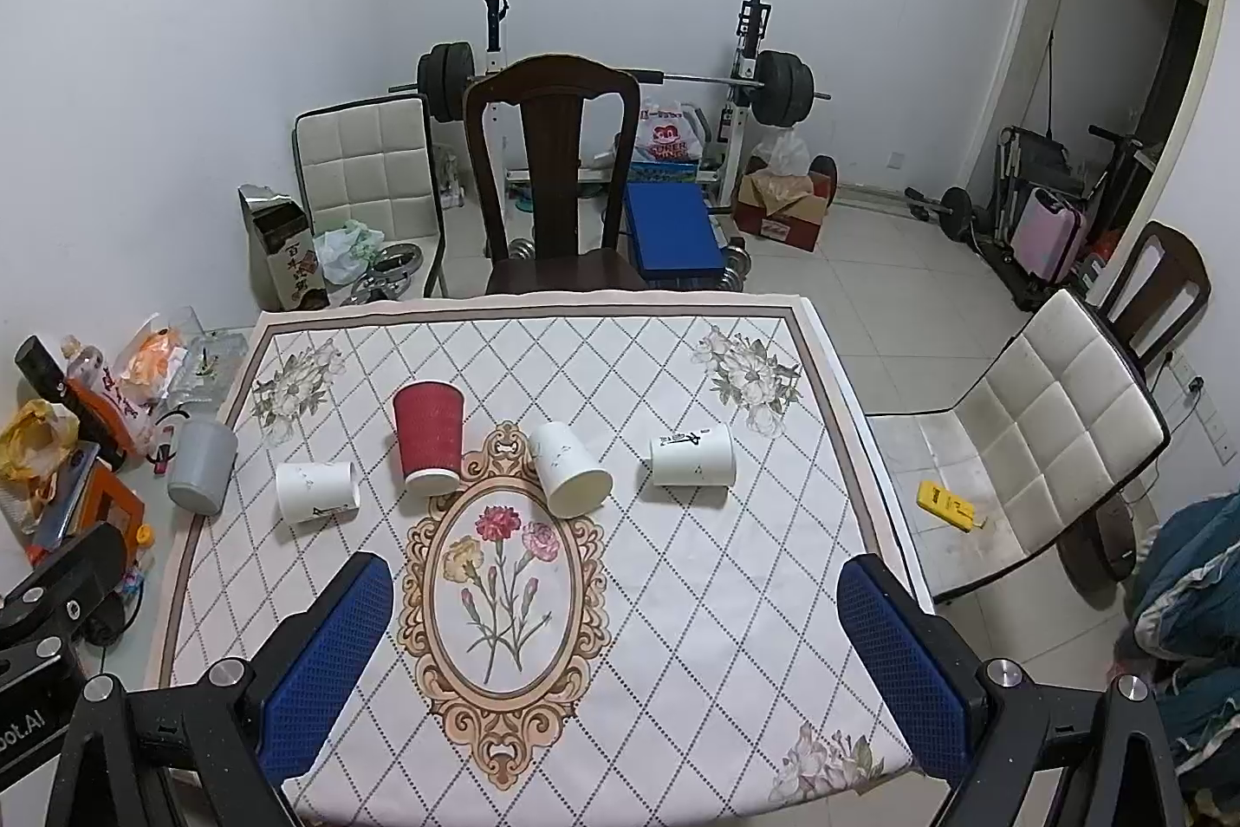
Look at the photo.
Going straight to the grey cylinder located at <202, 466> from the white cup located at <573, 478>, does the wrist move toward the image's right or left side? Left
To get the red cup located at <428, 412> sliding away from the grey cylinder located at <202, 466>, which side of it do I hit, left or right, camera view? Left
